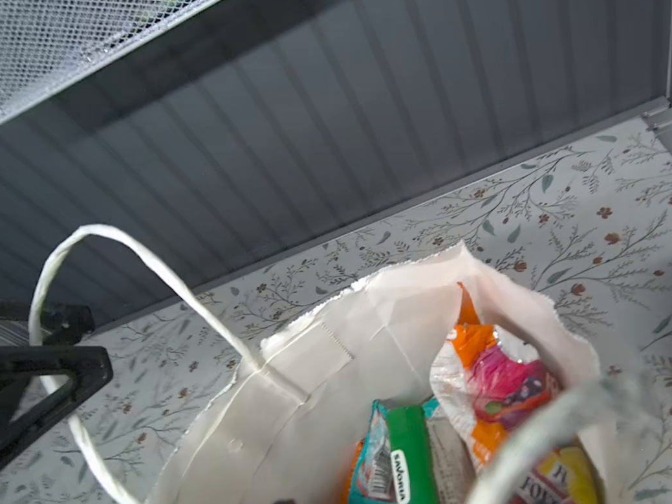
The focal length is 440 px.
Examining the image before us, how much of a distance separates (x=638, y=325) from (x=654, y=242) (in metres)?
0.100

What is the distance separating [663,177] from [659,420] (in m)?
0.282

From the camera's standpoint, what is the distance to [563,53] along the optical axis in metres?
0.539

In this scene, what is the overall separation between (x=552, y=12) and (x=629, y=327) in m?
0.367

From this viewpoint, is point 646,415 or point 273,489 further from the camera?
point 646,415

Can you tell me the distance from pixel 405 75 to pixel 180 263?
0.501 metres

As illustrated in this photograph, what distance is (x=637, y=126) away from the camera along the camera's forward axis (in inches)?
20.81

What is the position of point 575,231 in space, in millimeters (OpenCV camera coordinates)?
(288, -24, 483)

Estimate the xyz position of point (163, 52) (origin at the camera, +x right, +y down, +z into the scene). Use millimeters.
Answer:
(-200, -224, 582)

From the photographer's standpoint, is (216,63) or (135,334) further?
(135,334)

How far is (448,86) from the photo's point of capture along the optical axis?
58.1 centimetres

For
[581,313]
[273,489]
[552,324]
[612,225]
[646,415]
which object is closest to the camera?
[552,324]

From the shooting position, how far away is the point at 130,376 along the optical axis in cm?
75.4

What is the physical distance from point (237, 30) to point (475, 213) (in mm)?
364

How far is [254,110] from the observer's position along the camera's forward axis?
24.55 inches

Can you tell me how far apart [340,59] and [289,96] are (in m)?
0.084

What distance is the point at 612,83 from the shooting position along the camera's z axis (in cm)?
55.9

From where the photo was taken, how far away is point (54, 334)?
0.264m

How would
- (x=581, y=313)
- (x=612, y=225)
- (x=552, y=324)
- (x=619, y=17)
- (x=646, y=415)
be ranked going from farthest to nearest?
(x=619, y=17) → (x=612, y=225) → (x=581, y=313) → (x=646, y=415) → (x=552, y=324)

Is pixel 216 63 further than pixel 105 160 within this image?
No

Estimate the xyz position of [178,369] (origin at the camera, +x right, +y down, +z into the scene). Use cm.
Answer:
(-23.2, 16.9, 70.4)

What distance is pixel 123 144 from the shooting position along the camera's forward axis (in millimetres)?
671

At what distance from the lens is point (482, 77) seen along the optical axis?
0.568 metres
